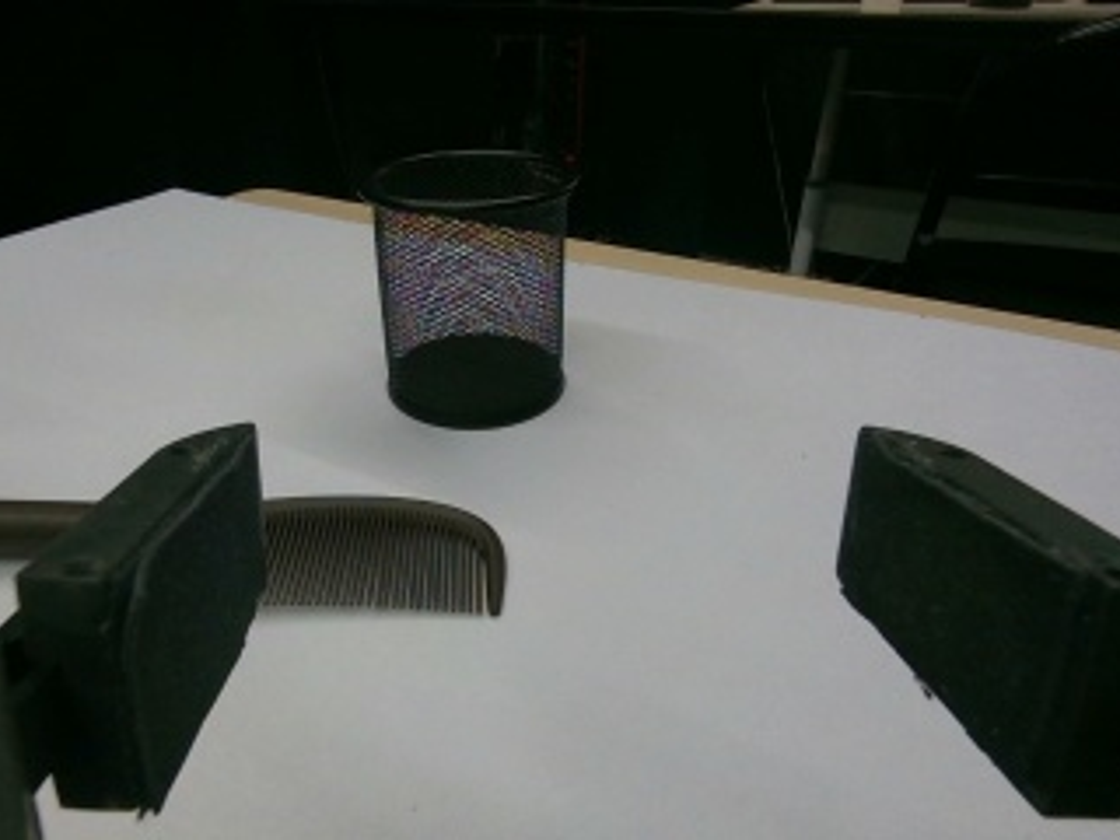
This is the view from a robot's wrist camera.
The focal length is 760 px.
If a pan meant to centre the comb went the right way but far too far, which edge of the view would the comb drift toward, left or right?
Right.
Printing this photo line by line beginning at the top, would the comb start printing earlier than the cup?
No.
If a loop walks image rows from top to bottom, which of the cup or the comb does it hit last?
The comb.
